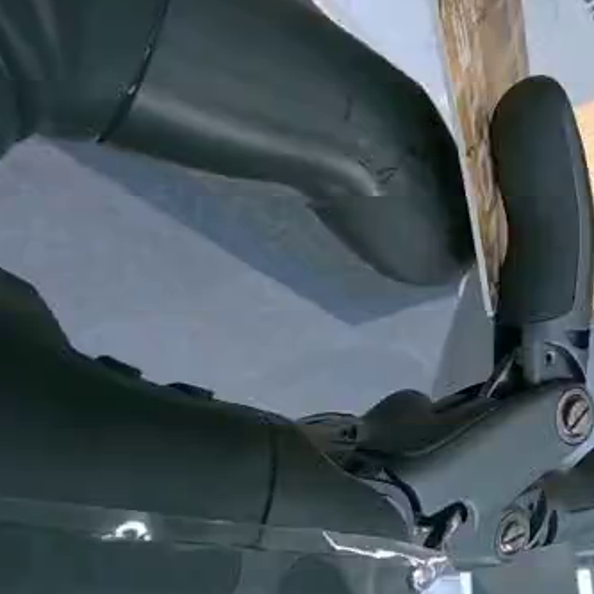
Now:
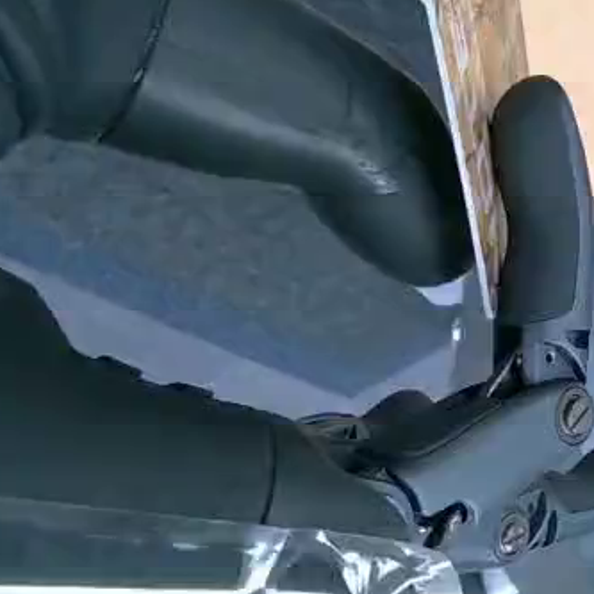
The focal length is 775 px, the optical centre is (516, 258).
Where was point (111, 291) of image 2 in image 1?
[142, 189]
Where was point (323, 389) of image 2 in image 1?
[329, 313]
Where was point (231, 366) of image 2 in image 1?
[245, 276]
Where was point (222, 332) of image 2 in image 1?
[241, 244]
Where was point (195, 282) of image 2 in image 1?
[223, 195]
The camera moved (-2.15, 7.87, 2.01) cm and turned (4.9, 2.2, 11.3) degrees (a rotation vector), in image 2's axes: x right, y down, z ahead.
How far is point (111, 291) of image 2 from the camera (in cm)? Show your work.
Match in image 1: (142, 189)
Lens distortion: small
Corrected for the turn = (142, 189) rotated by (-4.9, -2.2, -11.3) degrees = (105, 333)
Parallax in y = 333 - 291 = 42 px
Pixels from centre = 333 - 258 = 75 px
Depth = (focal length * move down - pixels from centre * move ahead) / parallax = (775 * 7.87 - 75 * 2.01) / 42 = (6099.25 - 150.75) / 42 = 5948.5 / 42 = 141.6 cm
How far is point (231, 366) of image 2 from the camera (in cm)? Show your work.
Match in image 1: (245, 276)
Lens distortion: small
Corrected for the turn = (245, 276) rotated by (-4.9, -2.2, -11.3) degrees = (224, 400)
Parallax in y = 400 - 366 = 34 px
Pixels from centre = 400 - 258 = 142 px
Depth = (focal length * move down - pixels from centre * move ahead) / parallax = (775 * 7.87 - 142 * 2.01) / 34 = (6099.25 - 285.42) / 34 = 5813.83 / 34 = 171.0 cm
